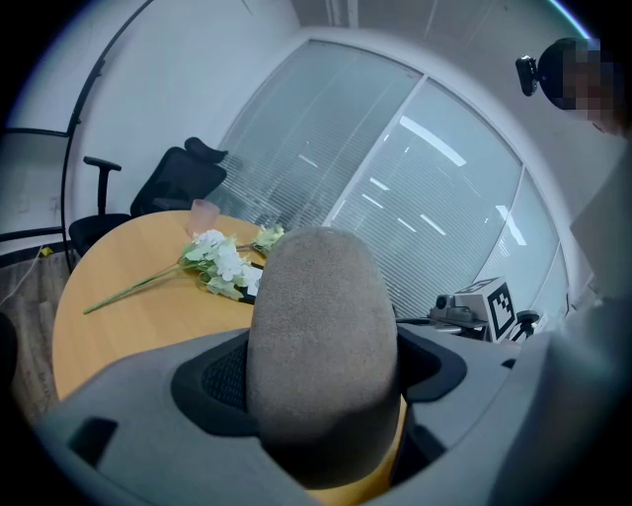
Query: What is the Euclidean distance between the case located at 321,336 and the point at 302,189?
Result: I'd say 92.8 cm.
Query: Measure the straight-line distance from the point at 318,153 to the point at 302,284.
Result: Approximately 97.7 cm.
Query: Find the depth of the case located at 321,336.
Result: It's 7.4 cm away.
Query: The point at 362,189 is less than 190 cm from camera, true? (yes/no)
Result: Yes
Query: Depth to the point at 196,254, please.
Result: Its depth is about 23.0 cm.
